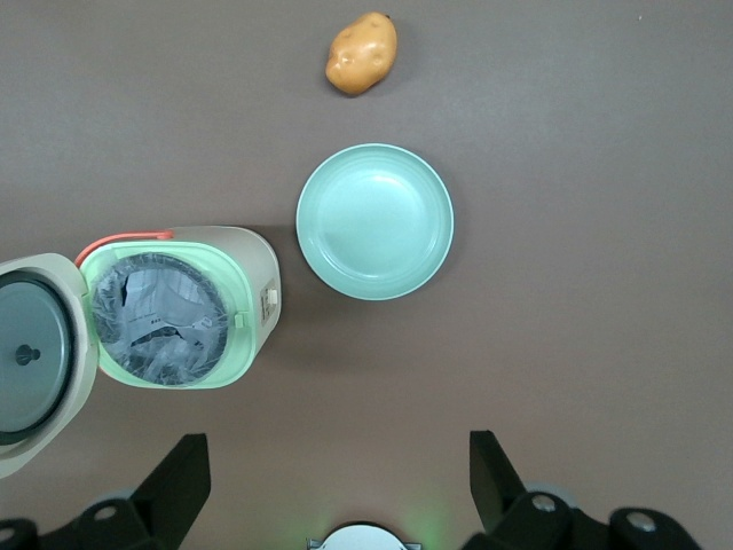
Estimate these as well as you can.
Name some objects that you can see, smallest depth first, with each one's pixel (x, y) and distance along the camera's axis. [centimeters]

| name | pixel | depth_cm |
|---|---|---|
| yellow potato | [363, 52] | 48.6 |
| turquoise plate | [375, 221] | 57.5 |

